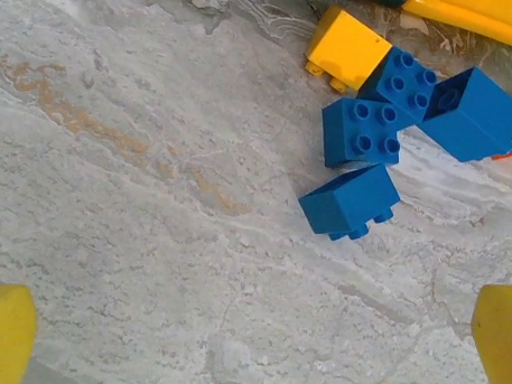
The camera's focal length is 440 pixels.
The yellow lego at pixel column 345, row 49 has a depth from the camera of 0.218 meters.
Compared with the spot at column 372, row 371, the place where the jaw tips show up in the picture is higher.
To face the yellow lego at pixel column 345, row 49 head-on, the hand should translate 0.046 meters to the right and 0.020 meters up.
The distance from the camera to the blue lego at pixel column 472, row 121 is 0.225 meters.
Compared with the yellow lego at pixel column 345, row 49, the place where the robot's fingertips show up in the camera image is lower.
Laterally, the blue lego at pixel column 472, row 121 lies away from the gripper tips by 0.113 meters to the right.
